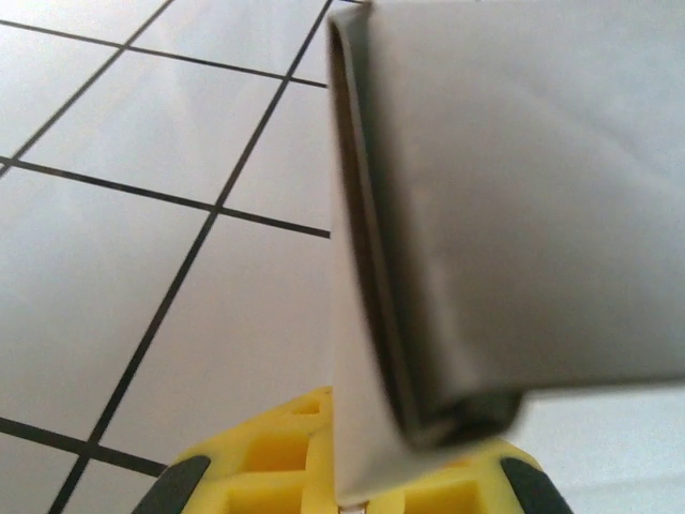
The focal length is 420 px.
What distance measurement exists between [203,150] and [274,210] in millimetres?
51

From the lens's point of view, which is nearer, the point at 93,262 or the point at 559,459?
the point at 559,459

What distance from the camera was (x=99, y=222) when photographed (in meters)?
0.176

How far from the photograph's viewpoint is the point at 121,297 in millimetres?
158

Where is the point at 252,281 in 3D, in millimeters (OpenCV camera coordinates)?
(-34, 8, 165)

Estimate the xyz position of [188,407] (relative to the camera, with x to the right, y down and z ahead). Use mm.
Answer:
(-49, 48, 137)

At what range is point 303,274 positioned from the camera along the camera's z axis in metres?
0.167

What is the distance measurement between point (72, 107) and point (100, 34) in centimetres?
6.8

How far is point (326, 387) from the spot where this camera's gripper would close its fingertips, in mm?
51

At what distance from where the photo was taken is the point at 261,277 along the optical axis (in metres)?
0.166

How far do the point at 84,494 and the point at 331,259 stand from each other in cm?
11.0

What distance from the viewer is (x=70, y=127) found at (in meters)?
0.206

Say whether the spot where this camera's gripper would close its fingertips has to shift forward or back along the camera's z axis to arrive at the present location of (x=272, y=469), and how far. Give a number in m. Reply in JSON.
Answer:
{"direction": "back", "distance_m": 0.021}

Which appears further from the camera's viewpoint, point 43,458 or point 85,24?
point 85,24

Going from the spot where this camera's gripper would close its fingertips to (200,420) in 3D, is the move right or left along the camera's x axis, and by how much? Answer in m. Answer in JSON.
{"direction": "left", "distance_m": 0.046}

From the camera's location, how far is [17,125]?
20.5cm

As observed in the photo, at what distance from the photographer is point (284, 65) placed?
244 millimetres

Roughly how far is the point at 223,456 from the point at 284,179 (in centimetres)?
14.7

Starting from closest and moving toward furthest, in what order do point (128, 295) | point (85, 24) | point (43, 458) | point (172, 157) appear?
point (43, 458), point (128, 295), point (172, 157), point (85, 24)

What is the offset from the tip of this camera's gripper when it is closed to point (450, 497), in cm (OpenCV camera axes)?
(1.4, -0.1, -3.5)

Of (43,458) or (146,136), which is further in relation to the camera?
(146,136)

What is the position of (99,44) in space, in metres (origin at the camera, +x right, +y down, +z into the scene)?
(-0.142, -0.126, 0.246)

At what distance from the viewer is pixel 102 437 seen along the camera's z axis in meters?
0.131

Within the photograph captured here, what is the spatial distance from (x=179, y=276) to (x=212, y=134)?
0.082m

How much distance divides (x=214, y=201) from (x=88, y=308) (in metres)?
0.065

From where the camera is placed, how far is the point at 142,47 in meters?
0.247

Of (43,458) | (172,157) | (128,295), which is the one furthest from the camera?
(172,157)
